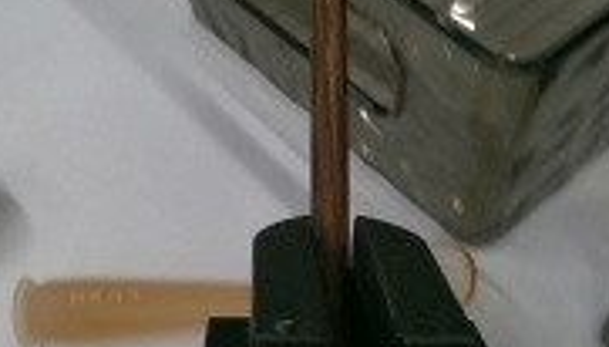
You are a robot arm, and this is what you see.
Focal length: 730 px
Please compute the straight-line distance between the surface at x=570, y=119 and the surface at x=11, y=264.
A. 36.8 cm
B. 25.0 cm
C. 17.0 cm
C
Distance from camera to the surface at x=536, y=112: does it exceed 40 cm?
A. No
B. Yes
A
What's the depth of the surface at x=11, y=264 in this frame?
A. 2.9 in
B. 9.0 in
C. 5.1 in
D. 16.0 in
B
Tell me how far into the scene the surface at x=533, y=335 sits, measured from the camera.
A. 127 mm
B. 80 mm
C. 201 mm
C
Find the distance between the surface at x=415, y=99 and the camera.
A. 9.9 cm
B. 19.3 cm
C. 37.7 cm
B
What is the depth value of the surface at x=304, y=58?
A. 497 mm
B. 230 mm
B
